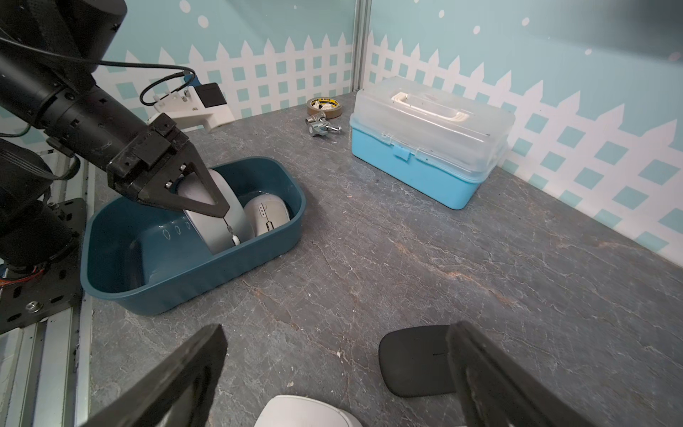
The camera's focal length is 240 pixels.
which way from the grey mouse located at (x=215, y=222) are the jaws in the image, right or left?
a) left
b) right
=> b
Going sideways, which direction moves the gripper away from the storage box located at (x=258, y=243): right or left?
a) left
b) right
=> b
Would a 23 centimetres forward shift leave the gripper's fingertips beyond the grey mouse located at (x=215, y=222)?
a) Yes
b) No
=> a
